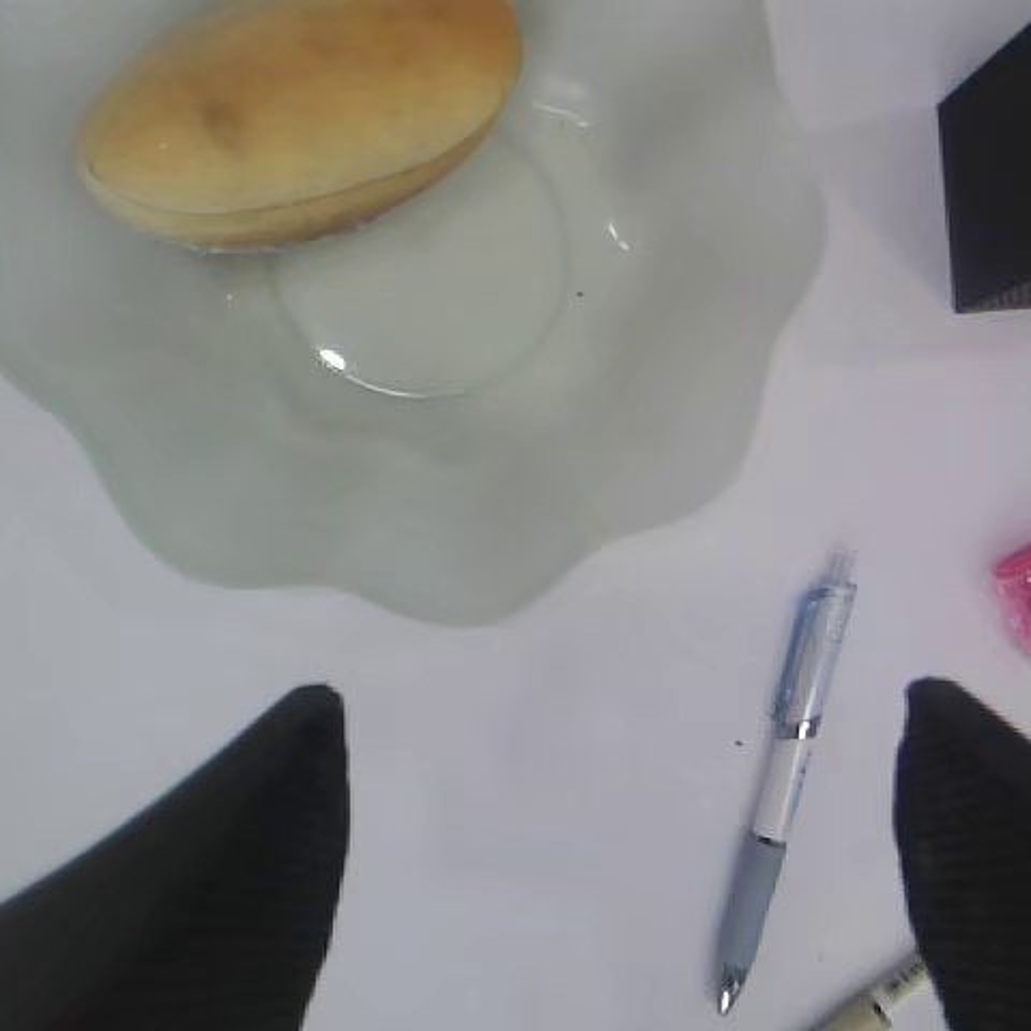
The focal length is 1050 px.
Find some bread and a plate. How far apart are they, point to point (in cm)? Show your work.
Bread: at (284, 119), depth ≈ 25.7 cm
Plate: at (413, 413), depth ≈ 32.0 cm
Gap in the image plane ≈ 7.0 cm
Depth gap = 32.0 − 25.7 = 6.3 cm
Straight-line distance = √(gap in the image plane² + depth gap²) = √(7.0² + 6.3²) = 9.4 cm
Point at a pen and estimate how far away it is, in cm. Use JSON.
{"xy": [823, 613], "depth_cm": 33.2}
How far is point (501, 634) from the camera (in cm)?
32.7
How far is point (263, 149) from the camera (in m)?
0.26
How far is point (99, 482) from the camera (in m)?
0.29
